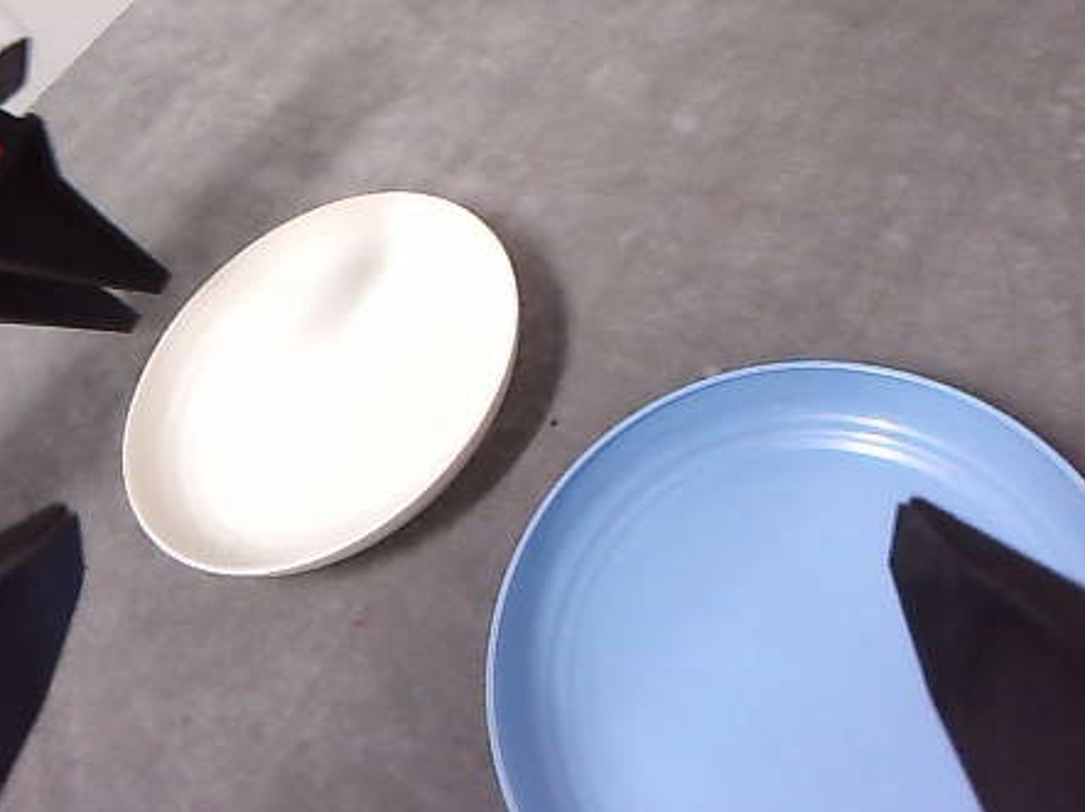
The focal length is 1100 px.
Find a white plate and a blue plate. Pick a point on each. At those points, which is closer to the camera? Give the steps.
White plate: pixel (322, 386), depth ~ 51.1 cm
Blue plate: pixel (708, 693), depth ~ 35.6 cm
Comparison: 35.6 < 51.1
Answer: blue plate
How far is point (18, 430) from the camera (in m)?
0.59
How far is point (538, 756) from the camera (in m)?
0.36
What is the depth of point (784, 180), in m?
0.47
